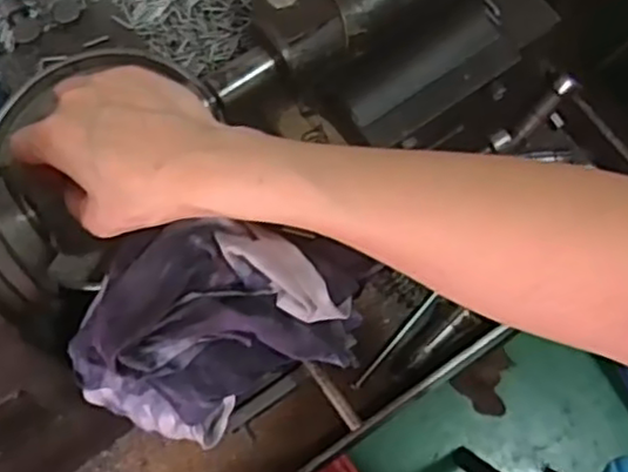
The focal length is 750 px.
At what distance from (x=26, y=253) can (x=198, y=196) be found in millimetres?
97

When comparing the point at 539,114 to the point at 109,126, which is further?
the point at 539,114

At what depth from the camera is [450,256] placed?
30.3cm

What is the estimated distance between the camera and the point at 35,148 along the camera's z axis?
351 mm

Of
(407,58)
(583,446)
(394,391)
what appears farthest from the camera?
(583,446)

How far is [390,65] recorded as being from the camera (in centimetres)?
47.1

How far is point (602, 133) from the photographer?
23.92 inches

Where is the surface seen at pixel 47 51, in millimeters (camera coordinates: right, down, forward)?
(-175, -122, 487)

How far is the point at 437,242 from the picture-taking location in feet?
0.99

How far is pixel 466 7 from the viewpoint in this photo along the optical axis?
0.48 m

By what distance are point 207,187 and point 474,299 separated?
0.13 metres

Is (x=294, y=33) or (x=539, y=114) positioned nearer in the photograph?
(x=294, y=33)

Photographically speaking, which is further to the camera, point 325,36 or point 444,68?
point 444,68

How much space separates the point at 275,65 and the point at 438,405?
0.94 metres

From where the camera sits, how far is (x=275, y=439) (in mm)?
566

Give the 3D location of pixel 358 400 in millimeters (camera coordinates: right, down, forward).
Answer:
(34, 127, 575)

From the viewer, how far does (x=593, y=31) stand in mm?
1132

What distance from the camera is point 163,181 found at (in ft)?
1.12

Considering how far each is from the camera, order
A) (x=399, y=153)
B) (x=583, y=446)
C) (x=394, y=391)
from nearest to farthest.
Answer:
(x=399, y=153) → (x=394, y=391) → (x=583, y=446)

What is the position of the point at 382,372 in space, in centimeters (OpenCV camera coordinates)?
(5.3, 10.6, 58.1)

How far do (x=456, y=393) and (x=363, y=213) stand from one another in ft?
3.25

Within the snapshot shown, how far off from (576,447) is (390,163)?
1.06 metres

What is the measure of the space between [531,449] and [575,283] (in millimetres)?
1026
